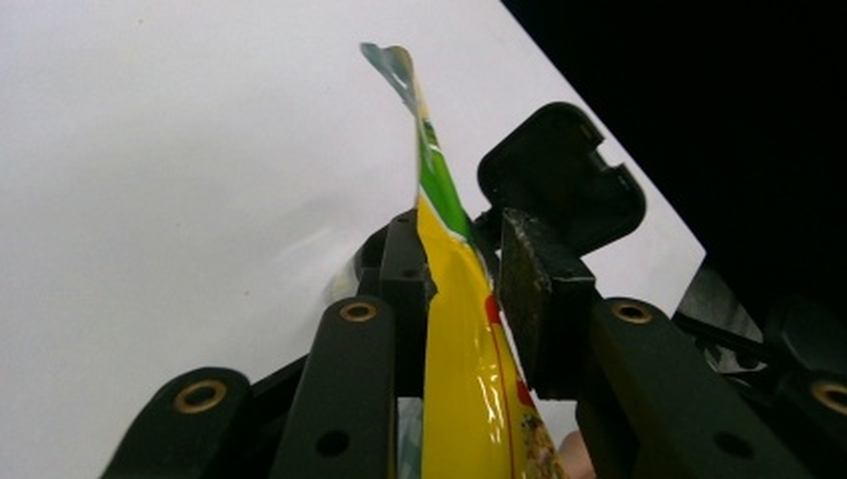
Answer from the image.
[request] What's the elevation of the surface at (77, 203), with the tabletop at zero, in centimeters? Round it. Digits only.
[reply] 0
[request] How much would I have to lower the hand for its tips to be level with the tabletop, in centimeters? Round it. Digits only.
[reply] 19
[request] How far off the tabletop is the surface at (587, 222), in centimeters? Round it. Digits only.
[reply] 13
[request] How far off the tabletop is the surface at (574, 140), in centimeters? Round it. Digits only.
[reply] 15
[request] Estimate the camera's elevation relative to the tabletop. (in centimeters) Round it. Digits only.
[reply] 28
